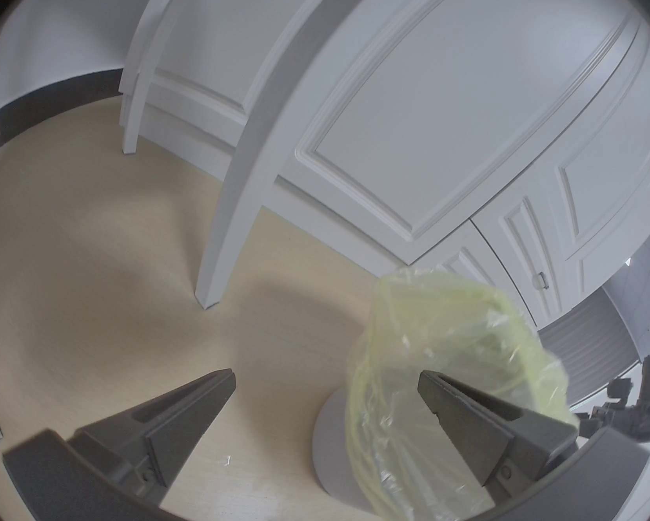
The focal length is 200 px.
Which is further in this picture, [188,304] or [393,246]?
[393,246]

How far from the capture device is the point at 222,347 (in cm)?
21.4

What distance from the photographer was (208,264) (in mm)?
186

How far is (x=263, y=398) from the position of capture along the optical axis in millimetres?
202

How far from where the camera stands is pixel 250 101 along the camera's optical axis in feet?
0.942

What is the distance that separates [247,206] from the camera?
147 mm

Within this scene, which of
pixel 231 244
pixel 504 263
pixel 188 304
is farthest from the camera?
pixel 504 263

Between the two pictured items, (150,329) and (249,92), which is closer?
(150,329)

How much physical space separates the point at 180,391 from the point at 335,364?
10.62 inches

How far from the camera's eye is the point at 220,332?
22.4cm

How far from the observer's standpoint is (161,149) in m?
0.341

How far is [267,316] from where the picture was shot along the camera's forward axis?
0.279 metres

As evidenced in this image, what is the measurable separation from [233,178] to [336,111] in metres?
0.259

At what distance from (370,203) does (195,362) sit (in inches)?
15.22

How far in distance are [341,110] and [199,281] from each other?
0.326 meters

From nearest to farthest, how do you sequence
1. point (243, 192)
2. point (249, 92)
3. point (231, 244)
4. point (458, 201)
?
1. point (243, 192)
2. point (231, 244)
3. point (249, 92)
4. point (458, 201)

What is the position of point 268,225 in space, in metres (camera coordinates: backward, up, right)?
(-0.404, 0.072, -0.114)

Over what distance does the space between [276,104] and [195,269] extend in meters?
0.238

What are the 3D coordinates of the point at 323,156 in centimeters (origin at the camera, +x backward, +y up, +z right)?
(-34.4, 18.6, -0.3)

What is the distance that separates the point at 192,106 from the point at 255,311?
39.0cm

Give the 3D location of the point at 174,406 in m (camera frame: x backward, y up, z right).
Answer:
(-0.048, -0.048, -0.051)

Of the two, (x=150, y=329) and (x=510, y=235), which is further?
(x=510, y=235)

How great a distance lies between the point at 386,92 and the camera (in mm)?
262
